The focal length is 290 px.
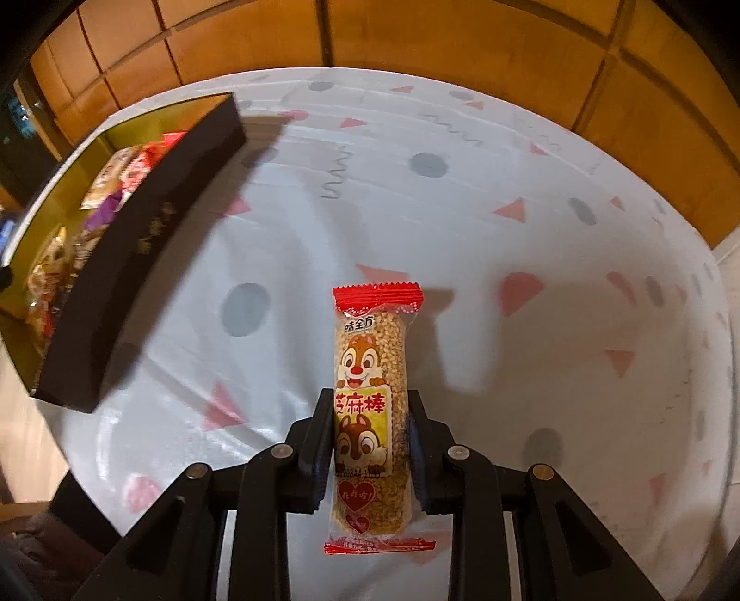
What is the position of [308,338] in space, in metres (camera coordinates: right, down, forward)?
(-0.031, 0.008, 0.144)

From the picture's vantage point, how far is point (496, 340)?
14.3 cm

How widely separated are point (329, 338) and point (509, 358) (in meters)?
0.097

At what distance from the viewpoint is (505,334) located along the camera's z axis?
0.145 metres

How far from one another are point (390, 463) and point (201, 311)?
13.4 cm

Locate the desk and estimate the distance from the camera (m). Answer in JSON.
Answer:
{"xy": [555, 352], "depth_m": 0.140}

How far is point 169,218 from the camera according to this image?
0.160 m

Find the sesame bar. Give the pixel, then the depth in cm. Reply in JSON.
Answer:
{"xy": [371, 398], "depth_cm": 10.2}

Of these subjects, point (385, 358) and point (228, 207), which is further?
point (228, 207)

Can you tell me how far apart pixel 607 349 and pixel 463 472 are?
15.1cm

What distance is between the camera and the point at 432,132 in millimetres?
214

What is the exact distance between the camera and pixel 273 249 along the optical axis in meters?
0.165

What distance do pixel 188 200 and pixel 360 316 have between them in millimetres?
176

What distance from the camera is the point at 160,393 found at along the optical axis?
0.129 m

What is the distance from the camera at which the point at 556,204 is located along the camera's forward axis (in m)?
0.185

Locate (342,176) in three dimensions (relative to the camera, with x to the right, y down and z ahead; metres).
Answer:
(-0.020, -0.107, 0.189)

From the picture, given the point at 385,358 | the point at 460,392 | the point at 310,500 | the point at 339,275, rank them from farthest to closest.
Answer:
the point at 339,275 > the point at 460,392 > the point at 385,358 > the point at 310,500

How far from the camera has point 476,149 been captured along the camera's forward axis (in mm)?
207

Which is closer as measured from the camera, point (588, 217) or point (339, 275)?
point (339, 275)
